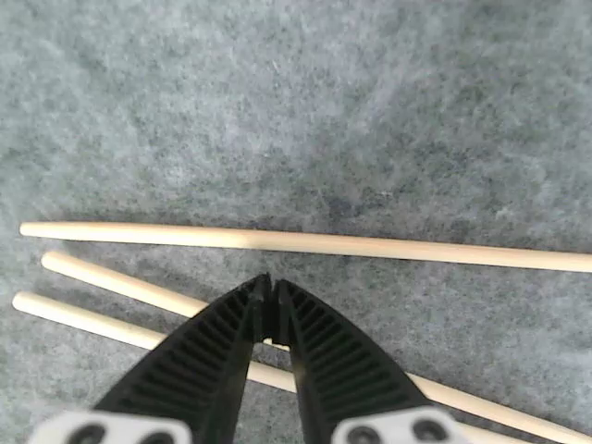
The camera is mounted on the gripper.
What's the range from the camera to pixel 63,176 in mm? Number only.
120
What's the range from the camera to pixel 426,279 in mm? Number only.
130
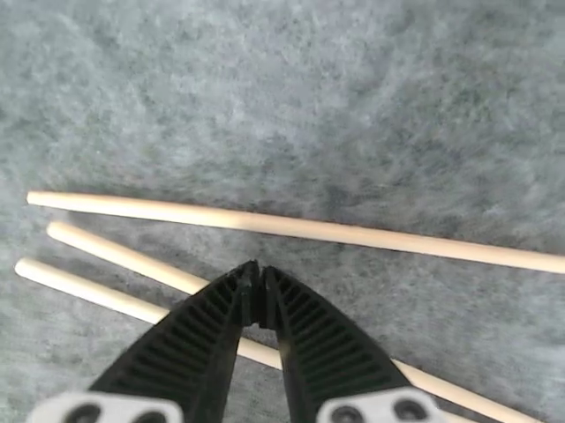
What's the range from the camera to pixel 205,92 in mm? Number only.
116
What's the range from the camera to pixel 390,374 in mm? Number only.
83
